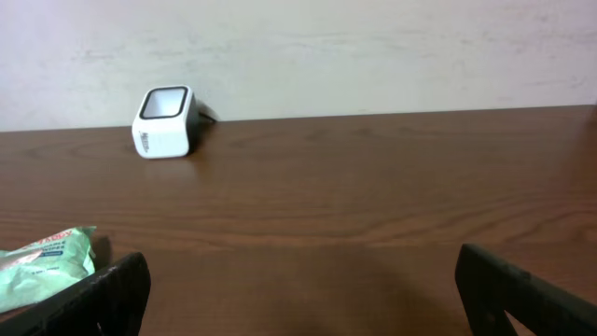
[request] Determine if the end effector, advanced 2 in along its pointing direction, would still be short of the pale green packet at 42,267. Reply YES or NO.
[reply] YES
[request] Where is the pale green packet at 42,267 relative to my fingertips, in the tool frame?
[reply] left: 23.2 cm, down: 12.6 cm, forward: 13.7 cm
